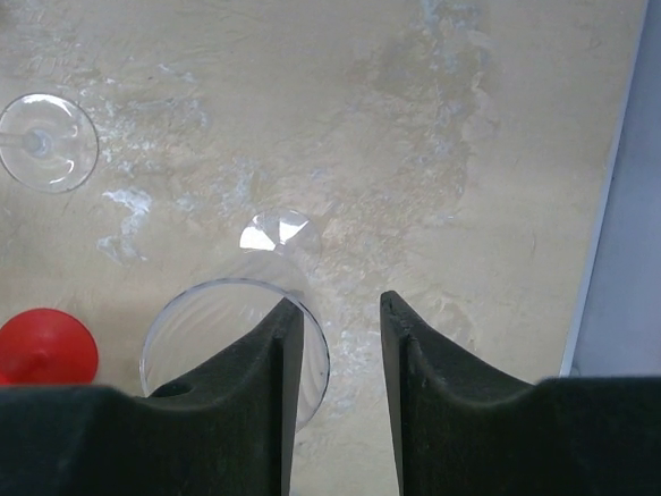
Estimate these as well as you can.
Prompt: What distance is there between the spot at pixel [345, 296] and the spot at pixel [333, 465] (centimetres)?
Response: Roughly 14.5 centimetres

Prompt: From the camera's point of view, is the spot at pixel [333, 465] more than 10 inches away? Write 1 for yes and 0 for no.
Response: 1

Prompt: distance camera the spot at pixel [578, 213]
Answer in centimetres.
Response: Roughly 33.5 centimetres

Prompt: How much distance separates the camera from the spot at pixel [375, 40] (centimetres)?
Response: Roughly 30.9 centimetres

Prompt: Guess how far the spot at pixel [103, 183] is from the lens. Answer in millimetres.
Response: Roughly 322 millimetres

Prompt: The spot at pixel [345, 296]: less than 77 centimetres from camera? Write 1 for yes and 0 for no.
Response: 1

